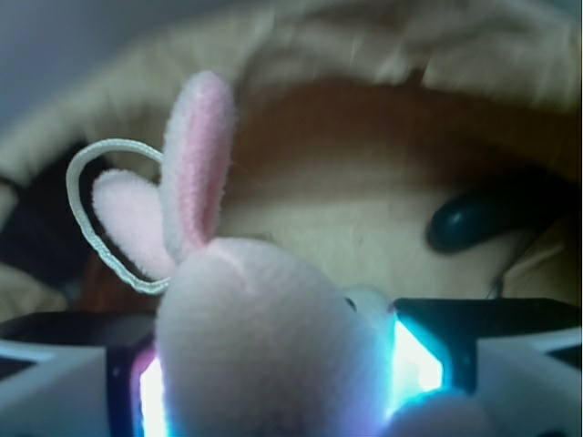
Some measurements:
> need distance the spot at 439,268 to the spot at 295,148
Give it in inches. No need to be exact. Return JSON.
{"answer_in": 4}
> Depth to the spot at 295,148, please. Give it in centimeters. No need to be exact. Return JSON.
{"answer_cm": 15}
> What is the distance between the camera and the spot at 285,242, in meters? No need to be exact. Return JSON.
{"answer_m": 0.16}
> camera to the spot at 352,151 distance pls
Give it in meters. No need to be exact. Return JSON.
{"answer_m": 0.15}
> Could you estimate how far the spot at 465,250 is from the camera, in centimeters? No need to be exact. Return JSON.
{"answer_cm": 14}
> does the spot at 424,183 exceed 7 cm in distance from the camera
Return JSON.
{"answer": true}
